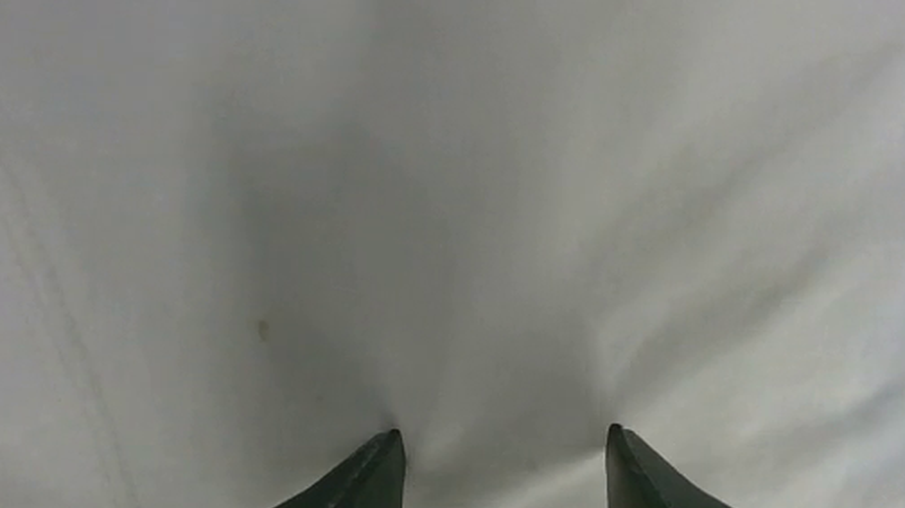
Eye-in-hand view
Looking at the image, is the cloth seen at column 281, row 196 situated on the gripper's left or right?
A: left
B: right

A

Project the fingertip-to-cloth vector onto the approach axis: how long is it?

2.2 cm

